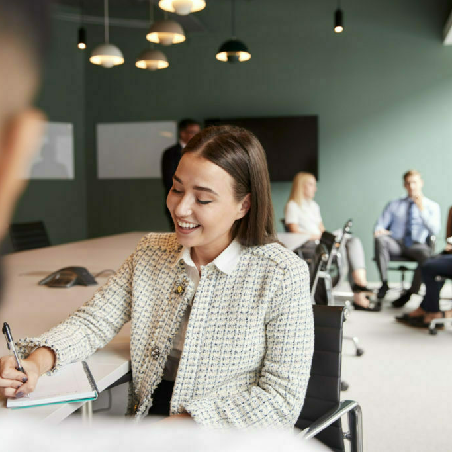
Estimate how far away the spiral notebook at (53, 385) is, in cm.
94.5
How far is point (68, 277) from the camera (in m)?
2.092
